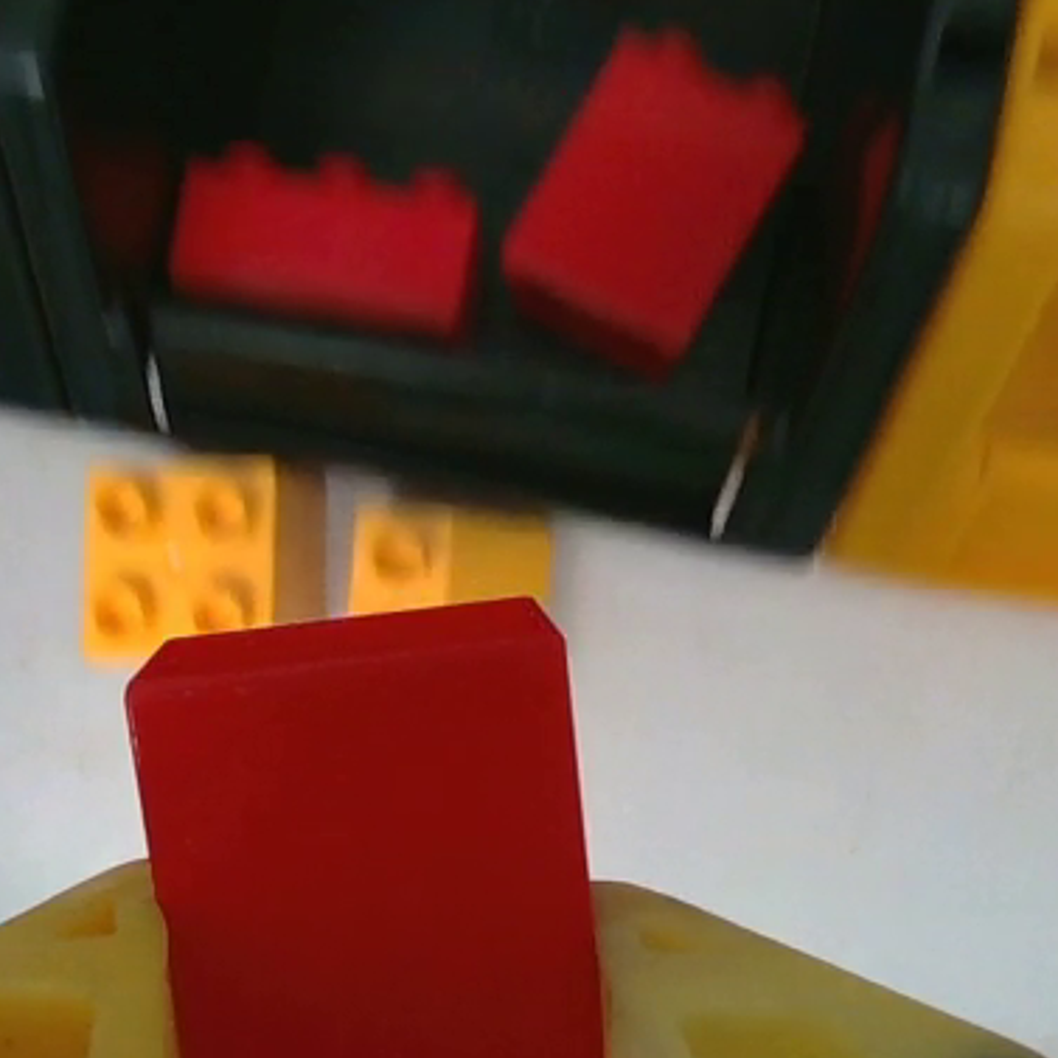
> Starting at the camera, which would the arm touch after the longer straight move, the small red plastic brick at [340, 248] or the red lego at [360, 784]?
the small red plastic brick
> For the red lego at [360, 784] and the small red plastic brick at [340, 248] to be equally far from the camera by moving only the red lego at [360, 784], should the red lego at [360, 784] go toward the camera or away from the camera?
away from the camera
